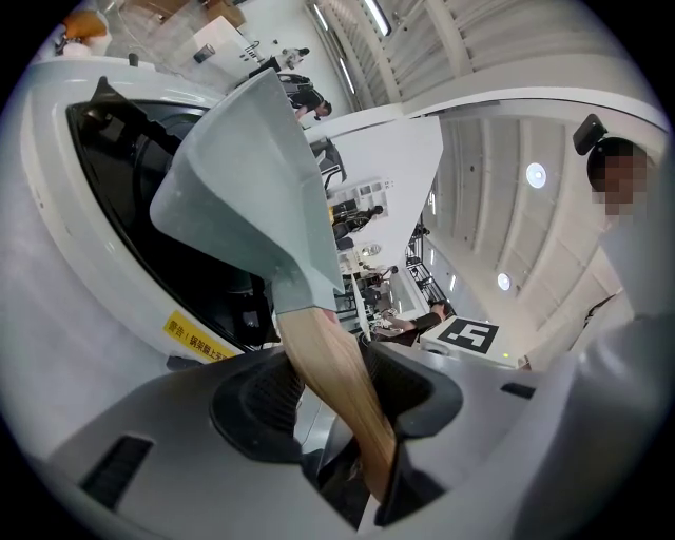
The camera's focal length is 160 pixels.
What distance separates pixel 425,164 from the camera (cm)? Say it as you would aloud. Three hundred eighteen centimetres
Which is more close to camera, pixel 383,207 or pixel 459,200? Pixel 383,207
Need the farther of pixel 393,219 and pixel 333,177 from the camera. Pixel 393,219
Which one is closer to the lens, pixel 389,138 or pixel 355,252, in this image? Pixel 389,138
